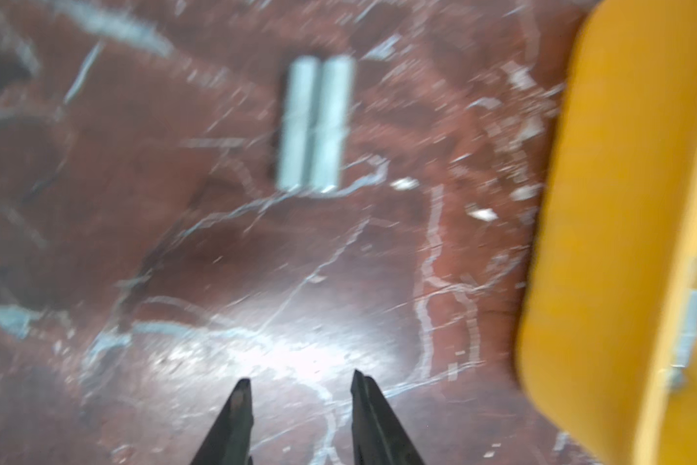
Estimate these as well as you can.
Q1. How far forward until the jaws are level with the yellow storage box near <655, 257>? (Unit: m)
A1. 0.038 m.

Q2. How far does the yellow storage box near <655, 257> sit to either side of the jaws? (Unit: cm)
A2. Right by 13.0 cm.

